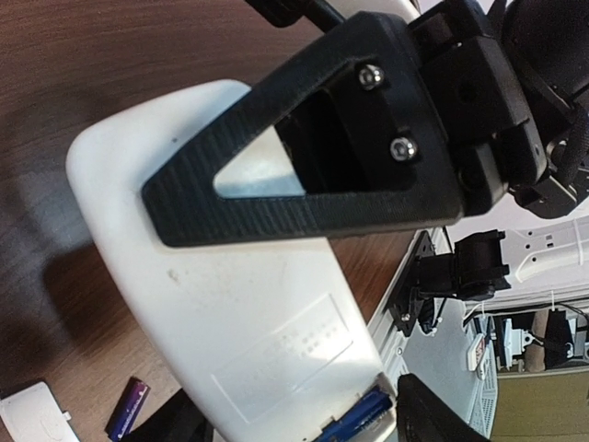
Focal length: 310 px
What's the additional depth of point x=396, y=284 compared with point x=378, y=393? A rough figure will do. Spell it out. thirty-two centimetres
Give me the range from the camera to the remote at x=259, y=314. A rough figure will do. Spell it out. seven centimetres
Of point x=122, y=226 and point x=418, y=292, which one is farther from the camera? point x=418, y=292
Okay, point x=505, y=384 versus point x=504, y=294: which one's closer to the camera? point x=504, y=294
